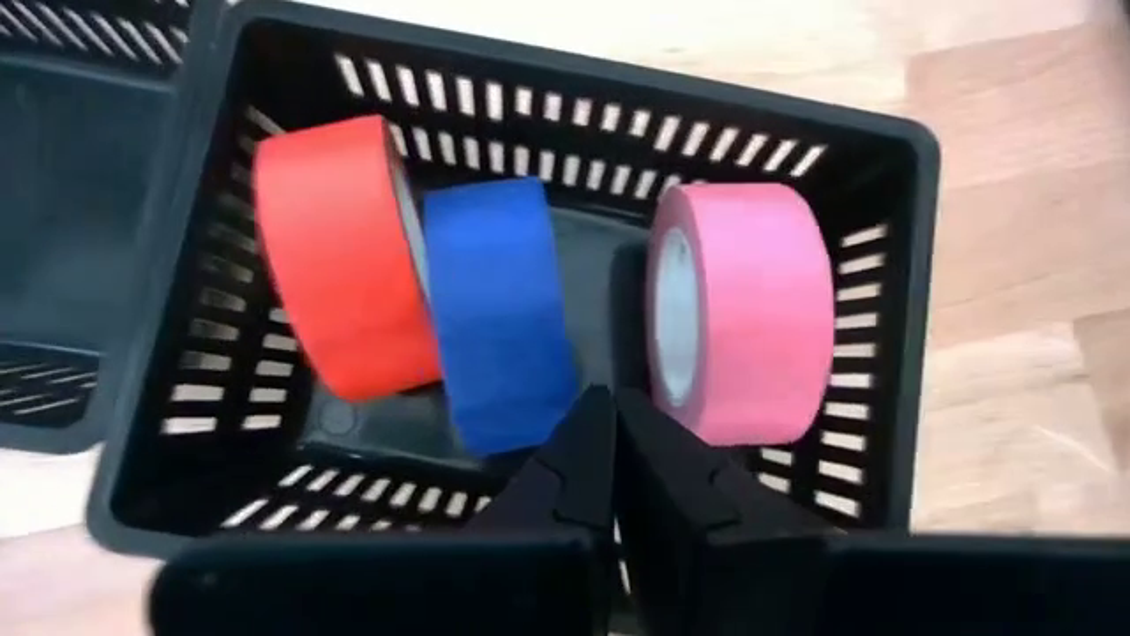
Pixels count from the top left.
**For a robot that picked up the blue tape roll, which way would it carry it to reach the basket located at 92,52, left or right in the frame?**
Left.

**Answer farther or closer: relative to the camera, which way must the basket located at 92,52 move to reach the blue tape roll?**
Closer.

**Is the blue tape roll down or up from the basket located at 92,52 as it appears in the image?**
Down.

